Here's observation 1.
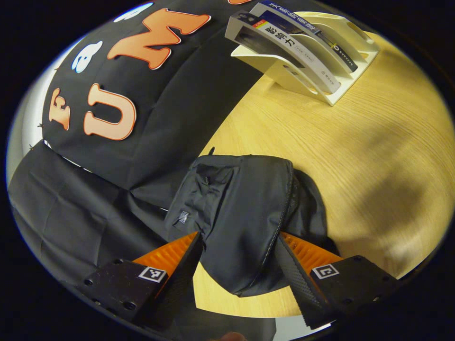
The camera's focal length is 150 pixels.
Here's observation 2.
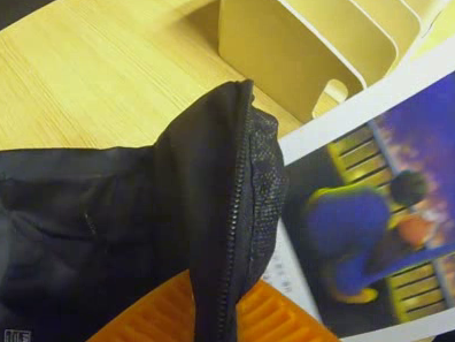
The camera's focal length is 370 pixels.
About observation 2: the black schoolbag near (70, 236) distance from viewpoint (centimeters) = 33
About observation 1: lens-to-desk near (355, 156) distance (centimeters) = 16
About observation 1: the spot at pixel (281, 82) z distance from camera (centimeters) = 30
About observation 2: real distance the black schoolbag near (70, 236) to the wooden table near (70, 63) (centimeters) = 30
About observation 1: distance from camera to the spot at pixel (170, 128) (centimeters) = 67
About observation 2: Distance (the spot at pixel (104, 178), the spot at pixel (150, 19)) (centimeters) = 33
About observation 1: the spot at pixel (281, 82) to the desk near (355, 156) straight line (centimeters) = 27
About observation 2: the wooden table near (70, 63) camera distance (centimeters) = 48
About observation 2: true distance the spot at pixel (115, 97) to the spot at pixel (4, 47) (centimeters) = 23
